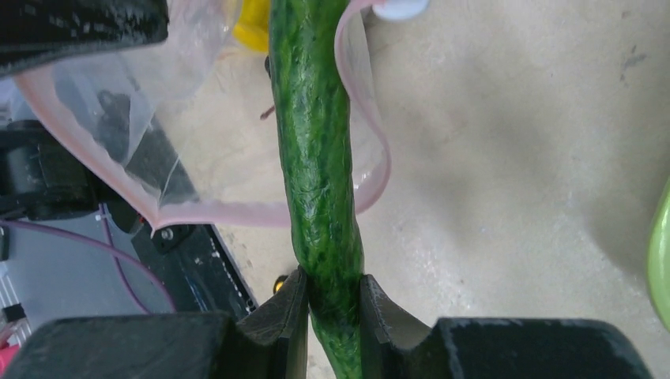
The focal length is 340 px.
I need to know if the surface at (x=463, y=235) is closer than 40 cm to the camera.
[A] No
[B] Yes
[B]
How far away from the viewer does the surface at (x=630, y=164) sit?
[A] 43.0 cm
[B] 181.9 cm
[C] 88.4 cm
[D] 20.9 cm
[D]
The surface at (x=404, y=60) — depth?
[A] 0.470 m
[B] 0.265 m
[B]
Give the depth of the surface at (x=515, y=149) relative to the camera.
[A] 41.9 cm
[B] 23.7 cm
[B]
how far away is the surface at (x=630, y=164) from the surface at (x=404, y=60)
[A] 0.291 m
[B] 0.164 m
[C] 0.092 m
[B]
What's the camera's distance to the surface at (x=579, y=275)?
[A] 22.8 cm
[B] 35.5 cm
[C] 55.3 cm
[A]
